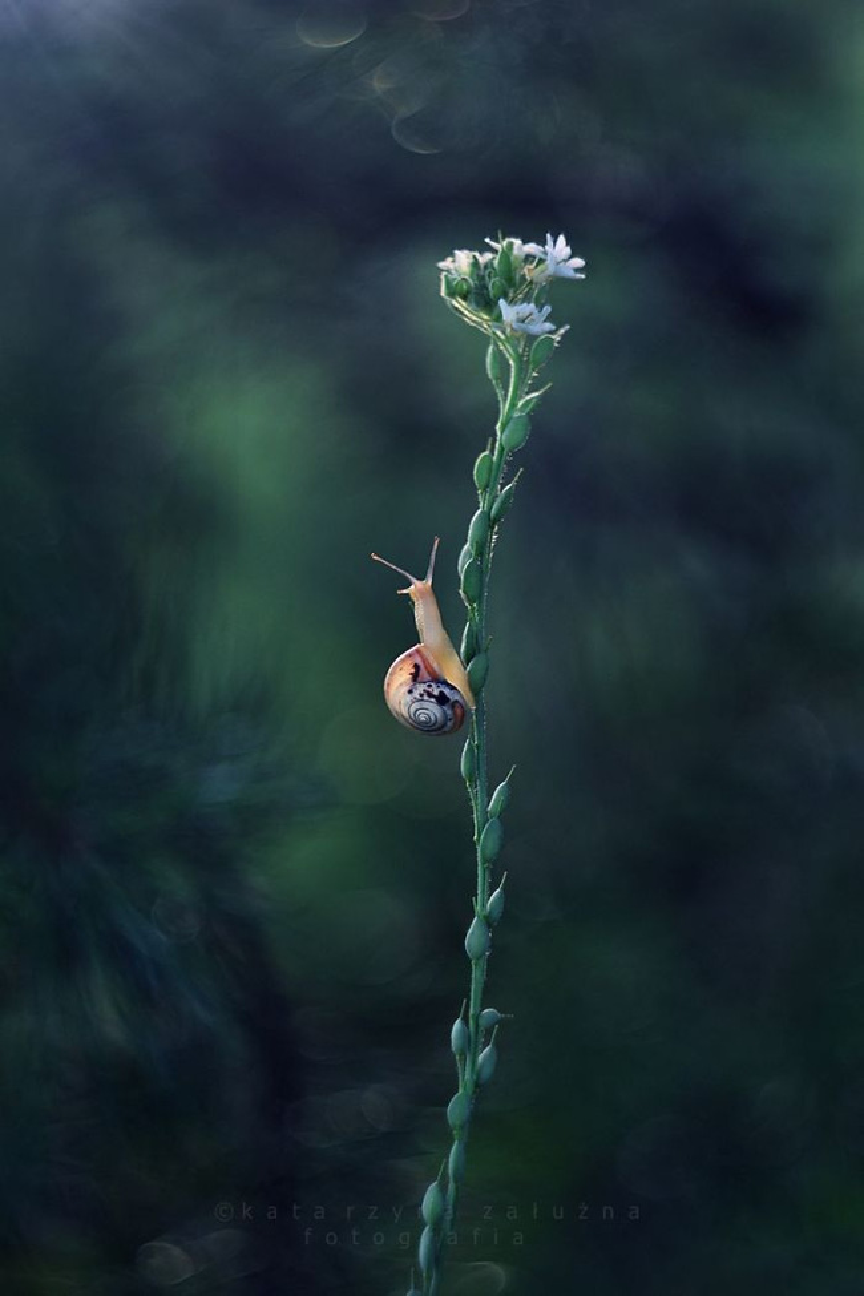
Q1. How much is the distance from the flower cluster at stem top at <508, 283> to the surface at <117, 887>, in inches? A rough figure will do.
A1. 6

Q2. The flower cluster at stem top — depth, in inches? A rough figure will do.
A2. 10

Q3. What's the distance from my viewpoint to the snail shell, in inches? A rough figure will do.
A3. 12

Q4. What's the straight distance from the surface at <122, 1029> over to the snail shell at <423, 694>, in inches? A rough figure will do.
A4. 4

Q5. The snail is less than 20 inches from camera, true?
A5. Yep

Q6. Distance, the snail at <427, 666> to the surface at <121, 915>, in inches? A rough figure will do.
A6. 3

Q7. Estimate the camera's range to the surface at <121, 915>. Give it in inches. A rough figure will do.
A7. 14

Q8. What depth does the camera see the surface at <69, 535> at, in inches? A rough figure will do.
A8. 15

